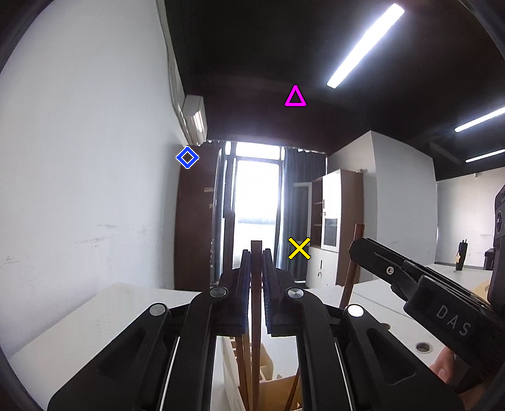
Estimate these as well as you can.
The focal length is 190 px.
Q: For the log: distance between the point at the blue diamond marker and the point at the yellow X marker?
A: ~202 centimetres.
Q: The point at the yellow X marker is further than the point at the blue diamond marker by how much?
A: ~82 centimetres.
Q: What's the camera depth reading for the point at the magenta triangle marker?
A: ~211 centimetres.
